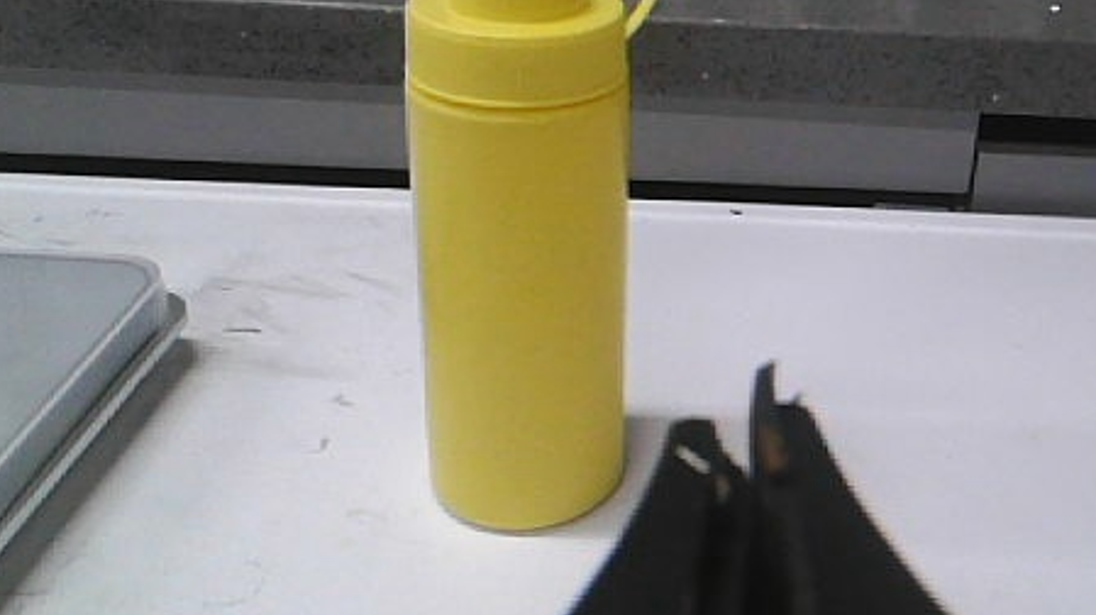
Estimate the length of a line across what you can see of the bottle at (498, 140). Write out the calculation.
Actual size ≈ 6.2 cm
Edges: (408, 129), (628, 157)
Size in pixels = √((628 − 408)² + (157 − 129)²) = 222 px
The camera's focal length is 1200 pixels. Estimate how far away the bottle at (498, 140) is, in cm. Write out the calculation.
Distance = focal length × actual size / size in pixels = 1200 × 6.2 / 222 = 33.5 cm
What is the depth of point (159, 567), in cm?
35.9
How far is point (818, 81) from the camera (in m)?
0.566
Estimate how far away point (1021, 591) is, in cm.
36.6
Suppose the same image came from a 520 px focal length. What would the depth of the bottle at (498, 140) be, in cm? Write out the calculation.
Distance = focal length × actual size / size in pixels = 520 × 6.2 / 222 = 14.5 cm
